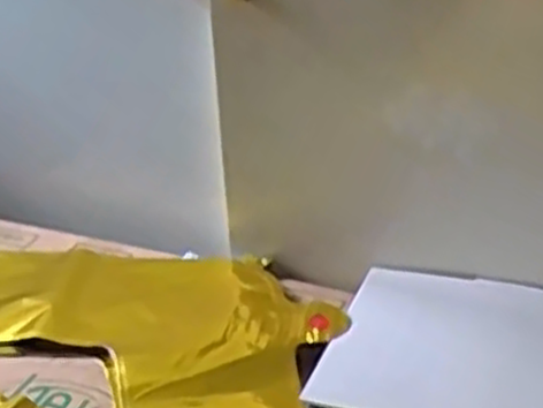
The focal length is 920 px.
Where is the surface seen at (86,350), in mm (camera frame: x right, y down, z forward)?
(-132, 105, 653)

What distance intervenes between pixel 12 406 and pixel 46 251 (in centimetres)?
21.6

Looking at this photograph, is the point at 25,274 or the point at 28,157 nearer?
the point at 25,274

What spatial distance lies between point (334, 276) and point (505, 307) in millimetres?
162

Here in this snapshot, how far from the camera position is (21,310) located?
2.316 ft

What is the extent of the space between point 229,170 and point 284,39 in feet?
0.369

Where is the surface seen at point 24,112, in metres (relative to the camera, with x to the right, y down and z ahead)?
(-0.434, -0.161, 1.600)

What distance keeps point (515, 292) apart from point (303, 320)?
155 mm

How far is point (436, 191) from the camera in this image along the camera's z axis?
0.777m

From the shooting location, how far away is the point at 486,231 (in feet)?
2.543

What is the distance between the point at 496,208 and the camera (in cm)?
77.1

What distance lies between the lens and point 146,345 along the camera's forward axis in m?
0.661

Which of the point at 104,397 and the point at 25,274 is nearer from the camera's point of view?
the point at 104,397

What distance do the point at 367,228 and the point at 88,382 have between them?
27.5cm

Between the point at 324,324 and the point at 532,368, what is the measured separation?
0.141 meters

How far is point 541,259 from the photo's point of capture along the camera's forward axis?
0.770m

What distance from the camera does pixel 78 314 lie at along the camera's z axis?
0.689 metres

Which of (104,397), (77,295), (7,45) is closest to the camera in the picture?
(104,397)

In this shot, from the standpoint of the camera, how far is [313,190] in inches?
29.91

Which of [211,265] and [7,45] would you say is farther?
[7,45]

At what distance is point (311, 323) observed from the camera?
2.173 ft

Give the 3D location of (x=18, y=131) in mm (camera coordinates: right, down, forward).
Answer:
(-442, -126, 1591)

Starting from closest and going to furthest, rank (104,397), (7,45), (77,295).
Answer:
(104,397)
(77,295)
(7,45)
